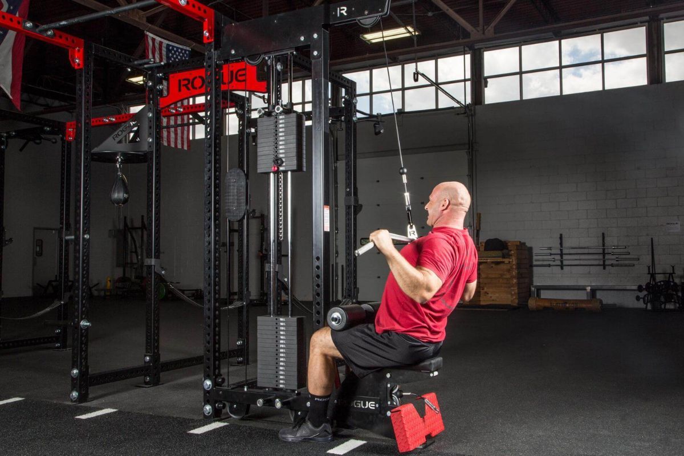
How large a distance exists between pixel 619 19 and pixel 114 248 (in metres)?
13.0

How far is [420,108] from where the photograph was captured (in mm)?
12539

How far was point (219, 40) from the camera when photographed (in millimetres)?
3613

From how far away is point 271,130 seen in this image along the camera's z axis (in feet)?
10.6

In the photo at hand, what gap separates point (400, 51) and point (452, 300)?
335 inches

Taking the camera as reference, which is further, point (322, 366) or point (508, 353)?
point (508, 353)

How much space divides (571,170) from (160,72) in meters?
8.70

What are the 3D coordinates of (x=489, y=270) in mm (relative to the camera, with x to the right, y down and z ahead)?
(2761, 793, 10898)

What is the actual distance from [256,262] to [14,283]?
19.3 ft

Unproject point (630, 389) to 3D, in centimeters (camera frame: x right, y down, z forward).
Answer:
(209, 117, 423)

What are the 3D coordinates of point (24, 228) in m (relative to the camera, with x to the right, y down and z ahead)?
(-7.74, 0.02, 14.24)

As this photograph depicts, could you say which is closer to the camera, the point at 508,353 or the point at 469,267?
the point at 469,267

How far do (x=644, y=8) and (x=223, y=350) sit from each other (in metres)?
8.65

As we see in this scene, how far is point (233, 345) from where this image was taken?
6633 millimetres

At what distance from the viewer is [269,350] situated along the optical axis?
3.21 m

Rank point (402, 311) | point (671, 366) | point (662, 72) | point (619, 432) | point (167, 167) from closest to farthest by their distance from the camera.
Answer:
point (402, 311) < point (619, 432) < point (671, 366) < point (662, 72) < point (167, 167)

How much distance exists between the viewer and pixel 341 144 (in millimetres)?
13102

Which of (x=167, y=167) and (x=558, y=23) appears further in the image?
(x=167, y=167)

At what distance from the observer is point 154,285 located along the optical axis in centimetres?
450

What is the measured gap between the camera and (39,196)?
48.0 feet

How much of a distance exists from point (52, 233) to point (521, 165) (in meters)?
11.6

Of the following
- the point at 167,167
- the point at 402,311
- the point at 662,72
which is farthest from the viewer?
the point at 167,167

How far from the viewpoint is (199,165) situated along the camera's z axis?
14.4 m
